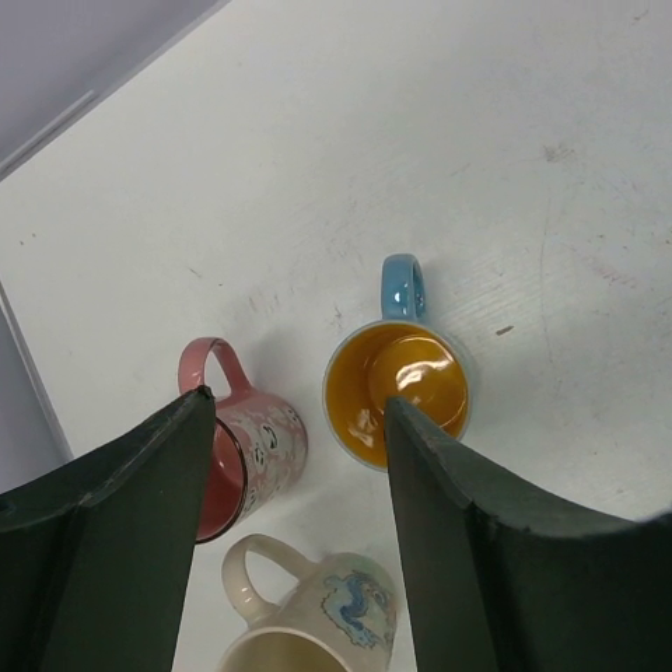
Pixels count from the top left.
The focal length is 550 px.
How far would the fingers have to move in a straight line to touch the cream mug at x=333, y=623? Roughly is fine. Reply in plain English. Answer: Measured from the fingertips, the cream mug at x=333, y=623 is 22 cm away.
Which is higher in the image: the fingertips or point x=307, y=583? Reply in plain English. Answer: The fingertips are higher in the image.
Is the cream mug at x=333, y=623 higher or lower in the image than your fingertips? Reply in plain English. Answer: In the image, the cream mug at x=333, y=623 appears lower than the fingertips.
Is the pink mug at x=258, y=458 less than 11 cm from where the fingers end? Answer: No.
